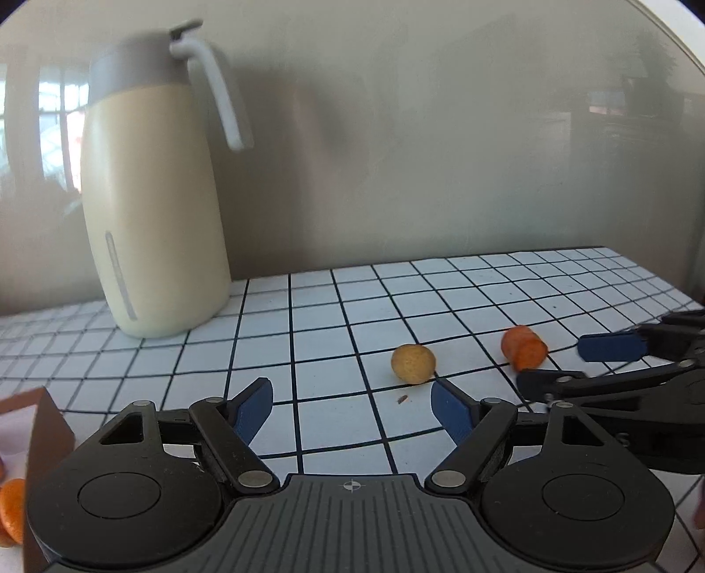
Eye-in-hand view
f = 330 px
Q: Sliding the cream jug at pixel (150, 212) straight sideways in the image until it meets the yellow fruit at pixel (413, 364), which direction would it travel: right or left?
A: right
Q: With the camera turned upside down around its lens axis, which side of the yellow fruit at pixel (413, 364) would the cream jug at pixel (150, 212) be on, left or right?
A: right
